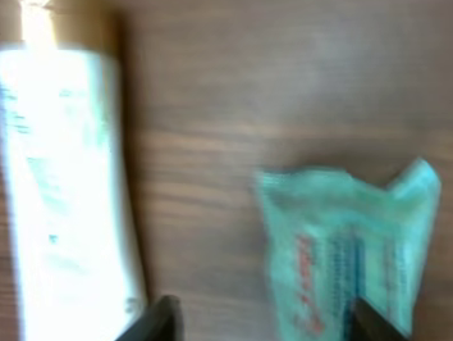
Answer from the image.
<question>What's the left-right and up-down distance between where the gripper is pointing and the white tube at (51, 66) (cm)? No need to be exact. Use a full sentence.</question>
<answer>In the plane at right angles to the fingers, the tool must move to align with the white tube by 9 centimeters left and 4 centimeters up.</answer>
<question>left/right distance from the fingertips to the crinkly green packet
Answer in cm. No need to be exact. Use a full sentence.</question>
<answer>The left/right displacement of the crinkly green packet relative to the tool tip is 4 centimeters right.</answer>
<question>What is the remaining forward travel for the fingers to reach the white tube (cm)? No need to be exact. Use a full sentence.</question>
<answer>Depth-wise, along the approach, the white tube lies in front of the fingers by 10 centimeters.</answer>
<question>Robot, how far forward along the gripper's axis is the crinkly green packet from your fingertips (cm)? No need to be exact. Use a full sentence.</question>
<answer>In the pointing direction, the distance still to close between the jaws and the crinkly green packet is 8 centimeters.</answer>
